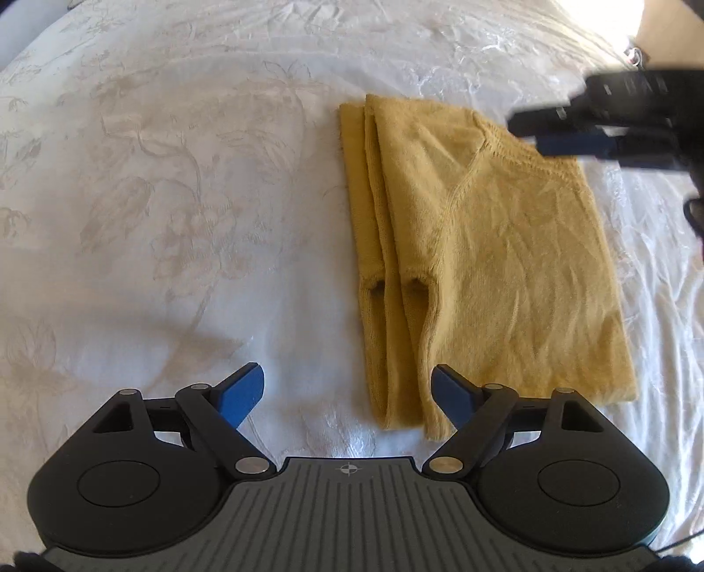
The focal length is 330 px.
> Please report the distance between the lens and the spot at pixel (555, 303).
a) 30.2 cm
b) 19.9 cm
b) 19.9 cm
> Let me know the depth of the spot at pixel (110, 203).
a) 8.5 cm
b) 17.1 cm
b) 17.1 cm
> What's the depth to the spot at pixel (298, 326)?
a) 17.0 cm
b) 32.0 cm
a) 17.0 cm
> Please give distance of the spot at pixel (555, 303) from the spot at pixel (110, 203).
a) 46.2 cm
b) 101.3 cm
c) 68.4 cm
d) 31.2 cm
d) 31.2 cm
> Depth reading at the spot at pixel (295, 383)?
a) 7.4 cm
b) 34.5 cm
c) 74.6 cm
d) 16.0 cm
d) 16.0 cm
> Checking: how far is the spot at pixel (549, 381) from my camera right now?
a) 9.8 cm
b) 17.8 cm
b) 17.8 cm
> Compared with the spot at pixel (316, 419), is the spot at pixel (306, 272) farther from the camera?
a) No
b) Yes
b) Yes
